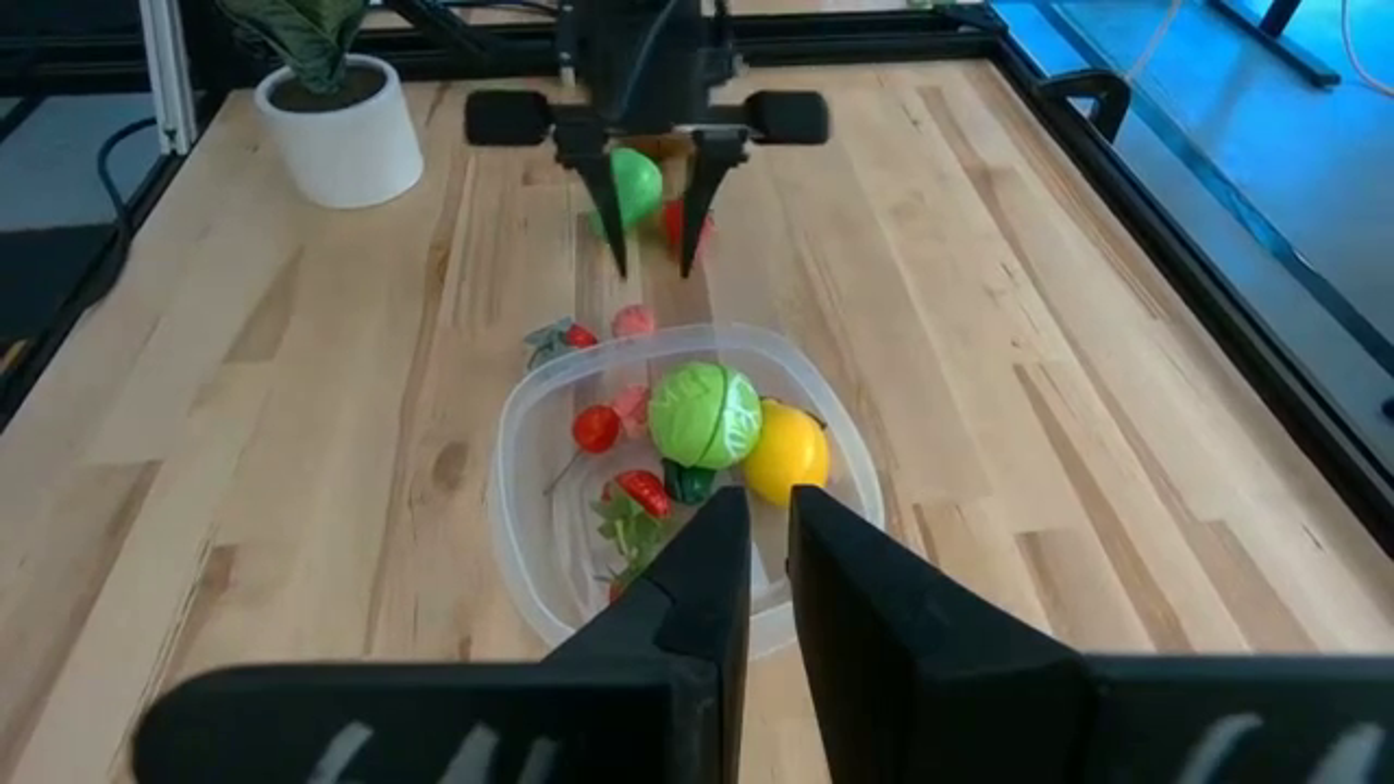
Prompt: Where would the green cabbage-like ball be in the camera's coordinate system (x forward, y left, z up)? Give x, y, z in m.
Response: (0.331, 0.001, -0.007)

